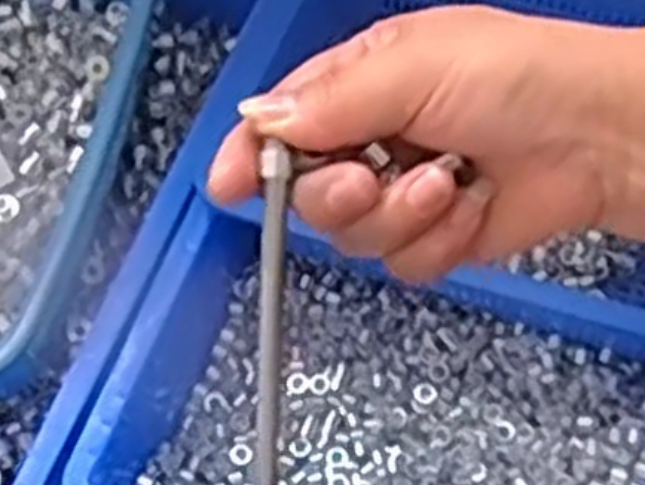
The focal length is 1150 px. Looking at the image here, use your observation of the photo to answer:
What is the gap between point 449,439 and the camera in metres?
0.671

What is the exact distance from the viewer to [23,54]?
0.774 metres

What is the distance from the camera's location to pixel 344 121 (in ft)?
1.189

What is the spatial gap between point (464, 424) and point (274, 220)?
1.098 ft

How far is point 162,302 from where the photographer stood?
65.2 cm

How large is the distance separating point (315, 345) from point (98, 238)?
15.3cm

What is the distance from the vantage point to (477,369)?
2.244 feet

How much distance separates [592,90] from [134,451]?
1.361 ft

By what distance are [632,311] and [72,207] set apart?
0.328 meters

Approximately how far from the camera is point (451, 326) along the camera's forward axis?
70.0 cm

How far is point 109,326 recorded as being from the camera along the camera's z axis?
63.5 cm

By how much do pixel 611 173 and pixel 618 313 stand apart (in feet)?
0.825

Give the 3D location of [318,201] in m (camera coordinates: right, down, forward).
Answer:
(-0.001, -0.013, 0.368)

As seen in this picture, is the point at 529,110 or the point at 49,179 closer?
the point at 529,110

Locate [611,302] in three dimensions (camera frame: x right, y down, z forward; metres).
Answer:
(0.148, 0.031, 0.591)

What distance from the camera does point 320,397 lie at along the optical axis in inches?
27.71

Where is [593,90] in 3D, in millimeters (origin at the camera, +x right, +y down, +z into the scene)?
(80, -45, 343)

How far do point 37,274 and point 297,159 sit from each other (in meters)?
0.332

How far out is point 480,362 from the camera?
686 mm
